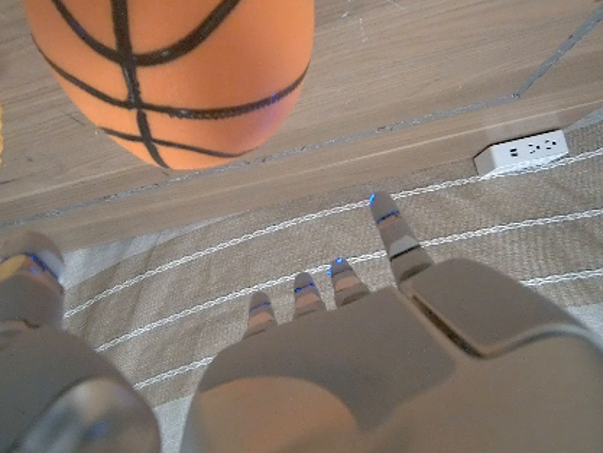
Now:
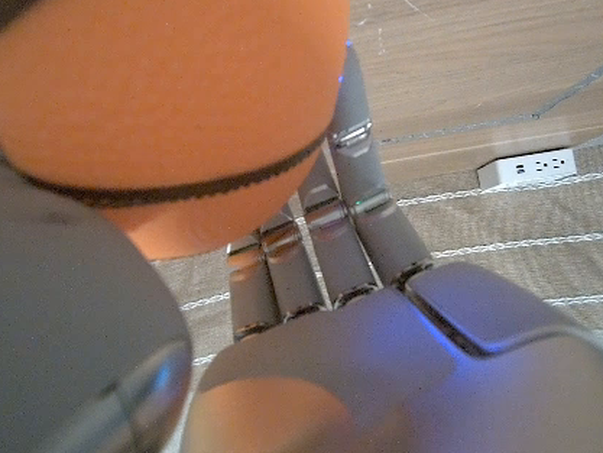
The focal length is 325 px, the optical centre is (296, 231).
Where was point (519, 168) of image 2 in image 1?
[513, 152]
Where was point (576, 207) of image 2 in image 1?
[572, 186]
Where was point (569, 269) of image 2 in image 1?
[570, 246]
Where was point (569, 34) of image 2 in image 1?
[524, 13]
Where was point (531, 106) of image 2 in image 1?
[510, 87]
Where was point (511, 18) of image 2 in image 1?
[469, 2]
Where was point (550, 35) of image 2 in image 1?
[508, 15]
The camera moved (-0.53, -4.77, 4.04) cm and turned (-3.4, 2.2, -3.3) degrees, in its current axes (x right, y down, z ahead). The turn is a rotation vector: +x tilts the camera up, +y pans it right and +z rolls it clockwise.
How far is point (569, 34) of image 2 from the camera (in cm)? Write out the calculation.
In image 1: (524, 13)
Lens distortion: small, but non-square pixels can throw off triangulation
Estimated depth ≈ 25.7 cm
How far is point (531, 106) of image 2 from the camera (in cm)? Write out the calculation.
In image 1: (510, 87)
Lens distortion: small, but non-square pixels can throw off triangulation
Estimated depth ≈ 40.0 cm
